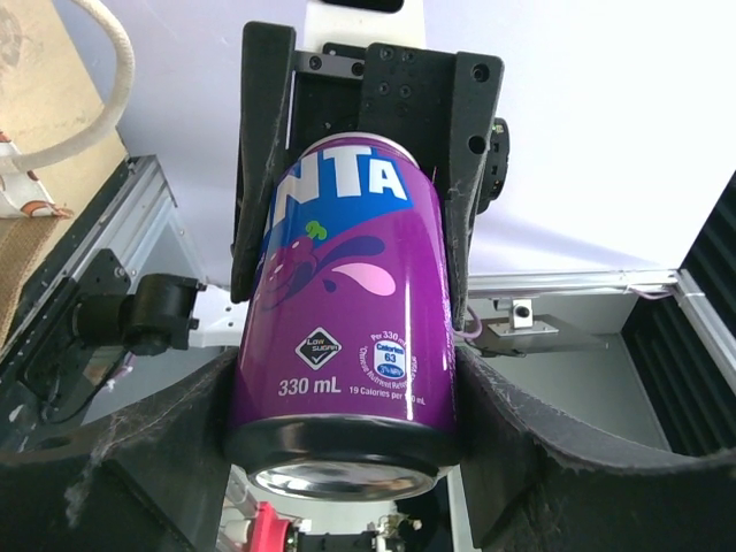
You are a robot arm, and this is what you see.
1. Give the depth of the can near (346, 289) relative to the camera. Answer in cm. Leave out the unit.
12
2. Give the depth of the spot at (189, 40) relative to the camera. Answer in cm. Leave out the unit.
58
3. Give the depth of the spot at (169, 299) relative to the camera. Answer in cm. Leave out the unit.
50
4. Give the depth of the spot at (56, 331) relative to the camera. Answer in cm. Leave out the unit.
49
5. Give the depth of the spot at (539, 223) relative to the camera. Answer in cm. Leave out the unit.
81
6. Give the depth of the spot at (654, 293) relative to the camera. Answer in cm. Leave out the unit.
88
